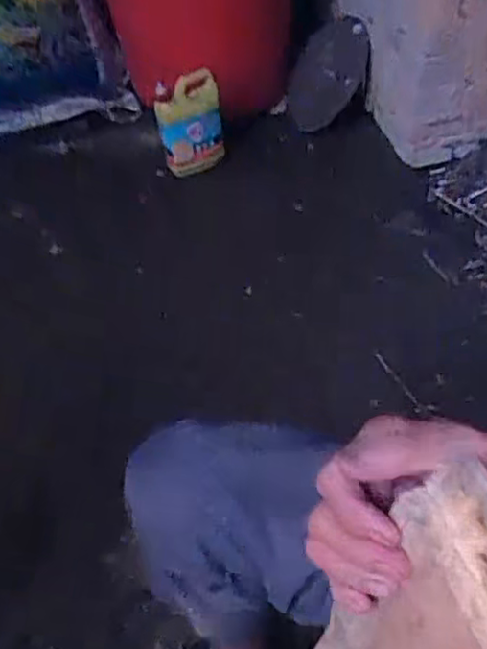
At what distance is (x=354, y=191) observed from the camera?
1.609 metres

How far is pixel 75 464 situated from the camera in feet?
5.122

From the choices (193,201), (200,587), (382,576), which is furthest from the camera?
(193,201)

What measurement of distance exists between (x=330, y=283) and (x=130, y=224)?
49.8 centimetres

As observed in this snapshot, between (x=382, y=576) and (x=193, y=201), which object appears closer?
(x=382, y=576)

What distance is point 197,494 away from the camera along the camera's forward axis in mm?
470

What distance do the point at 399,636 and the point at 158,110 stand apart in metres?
1.409

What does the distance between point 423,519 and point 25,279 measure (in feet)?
5.020

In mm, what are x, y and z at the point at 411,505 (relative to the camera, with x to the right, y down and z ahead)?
(80, 86, 297)

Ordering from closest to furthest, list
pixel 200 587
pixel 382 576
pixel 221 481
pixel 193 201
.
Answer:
pixel 382 576 < pixel 221 481 < pixel 200 587 < pixel 193 201

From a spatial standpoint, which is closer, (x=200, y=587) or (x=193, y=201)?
(x=200, y=587)

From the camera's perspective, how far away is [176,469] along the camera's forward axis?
0.484 metres

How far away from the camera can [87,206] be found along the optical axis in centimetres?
162.4

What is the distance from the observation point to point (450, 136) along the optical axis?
152.1 centimetres

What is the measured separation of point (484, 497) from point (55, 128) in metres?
1.765

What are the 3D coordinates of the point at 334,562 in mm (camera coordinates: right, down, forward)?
(48, 123, 326)

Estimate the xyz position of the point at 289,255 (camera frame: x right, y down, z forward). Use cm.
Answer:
(11.9, -14.9, 157.6)

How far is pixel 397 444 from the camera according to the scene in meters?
0.314

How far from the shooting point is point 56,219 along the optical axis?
5.337 feet

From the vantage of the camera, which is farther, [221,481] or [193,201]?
[193,201]

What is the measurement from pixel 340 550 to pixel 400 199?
1.348 m

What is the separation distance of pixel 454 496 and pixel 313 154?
143.5cm

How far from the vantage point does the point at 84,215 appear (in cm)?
163.3
